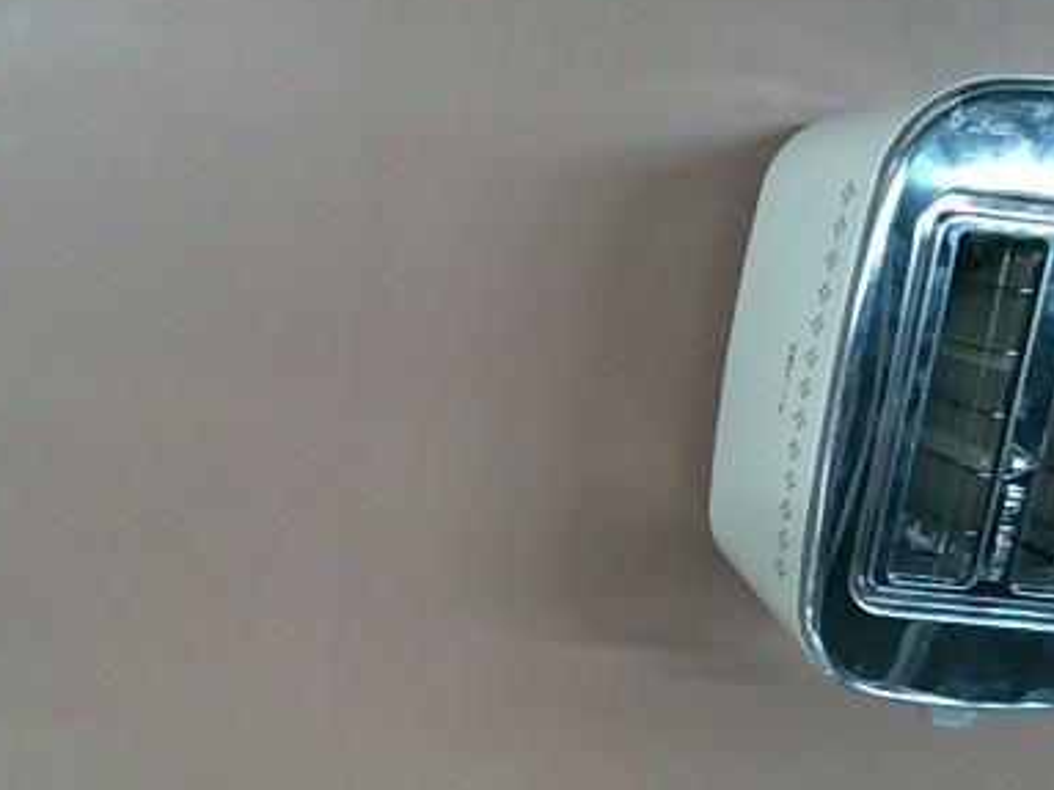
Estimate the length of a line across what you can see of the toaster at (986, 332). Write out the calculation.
Real size ≈ 24.5 cm
Opposite edges: (913, 701), (1038, 77)
Size in the image = √((1038 − 913)² + (701 − 77)²) = 636 px
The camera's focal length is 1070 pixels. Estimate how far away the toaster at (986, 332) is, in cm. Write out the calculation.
Depth = focal length × real size / size in the image = 1070 × 24.5 / 636 = 41.2 cm
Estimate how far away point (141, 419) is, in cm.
58.5
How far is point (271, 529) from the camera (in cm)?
60.2
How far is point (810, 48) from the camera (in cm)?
54.7
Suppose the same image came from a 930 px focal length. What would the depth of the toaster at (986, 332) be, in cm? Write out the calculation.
Depth = focal length × real size / size in the image = 930 × 24.5 / 636 = 35.8 cm
